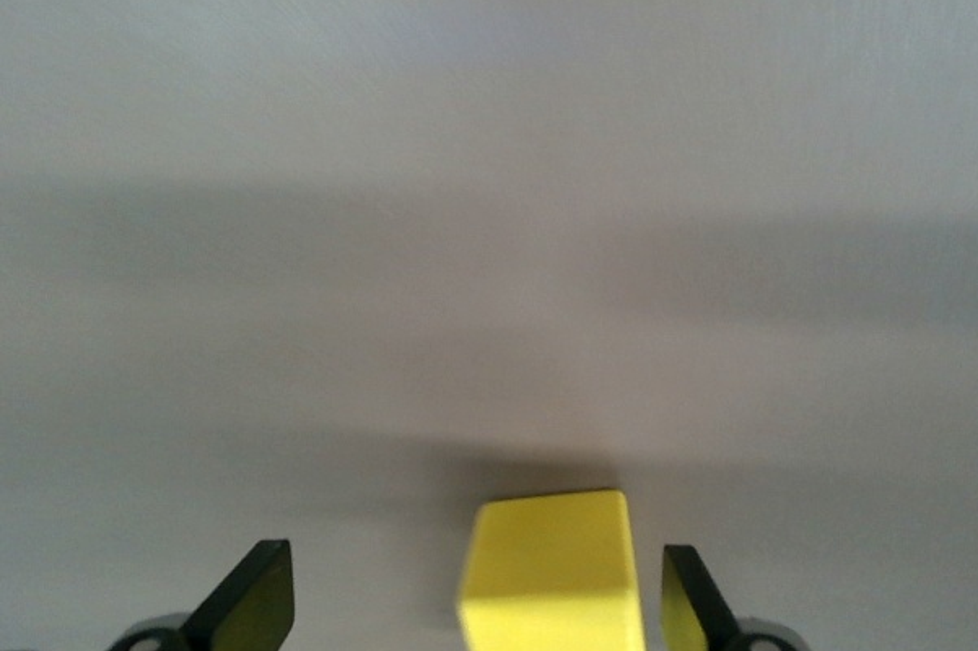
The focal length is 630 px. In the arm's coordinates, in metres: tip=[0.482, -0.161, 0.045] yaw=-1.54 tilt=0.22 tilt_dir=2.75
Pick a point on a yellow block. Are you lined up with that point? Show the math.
Yellow block: pixel (555, 602)
Where the gripper would land: (505, 460)
Offset right in the image ≈ 0.019 m
Offset up in the image ≈ -0.016 m
Image right, in the arm's axes = (cos(yaw), sin(yaw)) = (cos(-1.54), sin(-1.54)) = (0.031, -1.000)
Image up, in the arm's axes = (-sin(yaw), cos(yaw)) = (1.000, 0.031)
Move = offset right · image right + offset up · image up = 0.019 · (0.031, -1.000) + (-0.016) · (1.000, 0.031) = (-0.015, -0.019) m
New position = tip + move = (0.482, -0.161) + (-0.015, -0.019) = (0.467, -0.180) m
Length of the move = √((-0.015)² + (-0.019)²) = 0.024 m
Lined up (within 0.02 m)? 0.024 ≥ 0.02, so no
